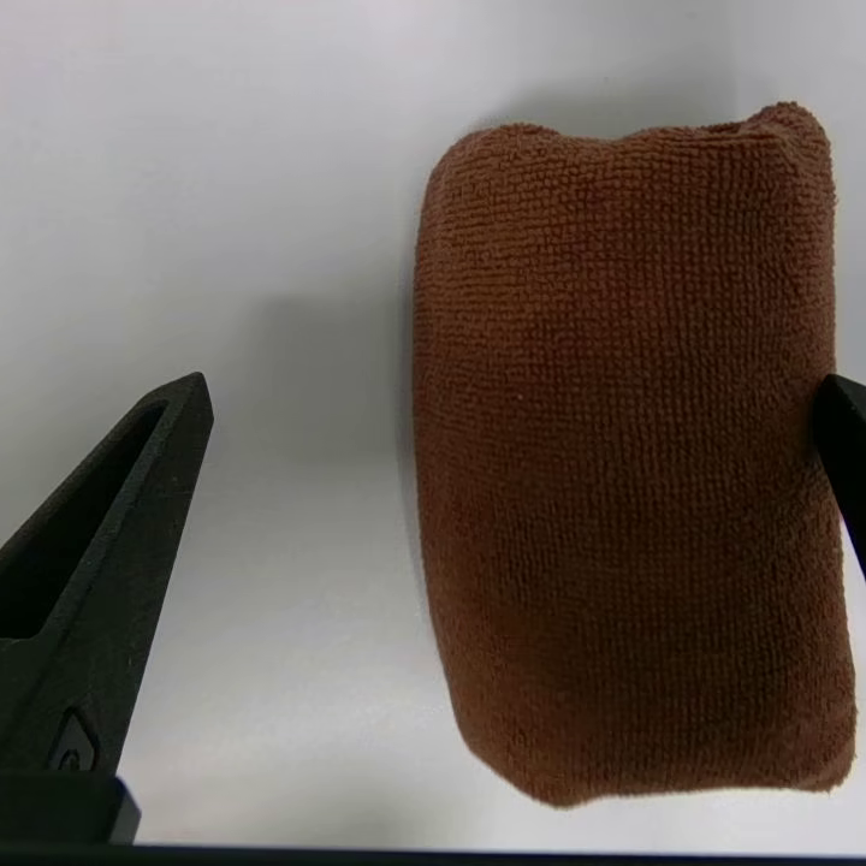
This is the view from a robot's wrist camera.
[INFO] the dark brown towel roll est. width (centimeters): 7
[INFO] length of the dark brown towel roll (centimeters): 11
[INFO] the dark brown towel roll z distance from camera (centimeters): 12
